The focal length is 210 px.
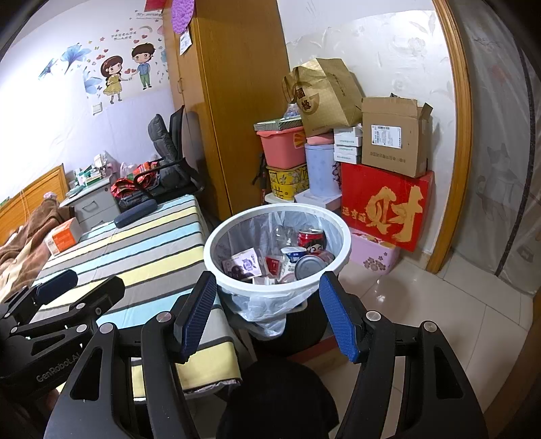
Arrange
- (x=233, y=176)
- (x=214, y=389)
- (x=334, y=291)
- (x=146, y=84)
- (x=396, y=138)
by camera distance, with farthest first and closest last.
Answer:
(x=146, y=84) → (x=233, y=176) → (x=396, y=138) → (x=214, y=389) → (x=334, y=291)

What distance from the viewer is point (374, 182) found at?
2.350ft

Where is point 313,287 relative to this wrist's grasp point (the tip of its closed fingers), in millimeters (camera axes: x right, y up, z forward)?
(56, -38, 103)

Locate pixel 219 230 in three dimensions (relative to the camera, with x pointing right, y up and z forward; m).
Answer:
(-0.082, -0.011, 0.374)

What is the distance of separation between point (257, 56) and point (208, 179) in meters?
0.785

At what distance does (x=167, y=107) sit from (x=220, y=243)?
1568 mm

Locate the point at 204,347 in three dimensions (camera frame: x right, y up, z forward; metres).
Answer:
(-0.064, -0.131, 0.186)

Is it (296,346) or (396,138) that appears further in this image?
(396,138)

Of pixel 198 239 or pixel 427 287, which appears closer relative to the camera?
pixel 198 239

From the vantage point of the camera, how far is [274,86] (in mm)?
986

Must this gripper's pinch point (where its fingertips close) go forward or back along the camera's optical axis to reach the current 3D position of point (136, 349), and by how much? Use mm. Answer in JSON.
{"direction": "back", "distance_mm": 68}

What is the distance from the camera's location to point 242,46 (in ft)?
2.609

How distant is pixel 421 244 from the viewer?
0.768 m

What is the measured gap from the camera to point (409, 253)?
0.830 metres

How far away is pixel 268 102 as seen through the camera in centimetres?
100.5

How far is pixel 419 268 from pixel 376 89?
2.811 ft

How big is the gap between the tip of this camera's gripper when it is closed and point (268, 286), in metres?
0.115

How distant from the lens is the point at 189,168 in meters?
1.045

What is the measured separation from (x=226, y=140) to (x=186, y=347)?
1030 millimetres

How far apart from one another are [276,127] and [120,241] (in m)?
0.784

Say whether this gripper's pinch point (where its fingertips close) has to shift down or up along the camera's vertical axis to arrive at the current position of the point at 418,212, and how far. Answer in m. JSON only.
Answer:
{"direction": "up", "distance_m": 0.079}

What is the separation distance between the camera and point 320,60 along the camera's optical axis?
0.586 m

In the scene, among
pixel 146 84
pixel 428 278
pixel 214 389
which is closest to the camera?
pixel 214 389

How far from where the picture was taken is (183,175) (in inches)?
40.79

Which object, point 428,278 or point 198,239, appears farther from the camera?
point 428,278

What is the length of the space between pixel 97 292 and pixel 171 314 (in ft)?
0.237

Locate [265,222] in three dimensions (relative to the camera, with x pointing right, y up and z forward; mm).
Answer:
(2, 4, 437)
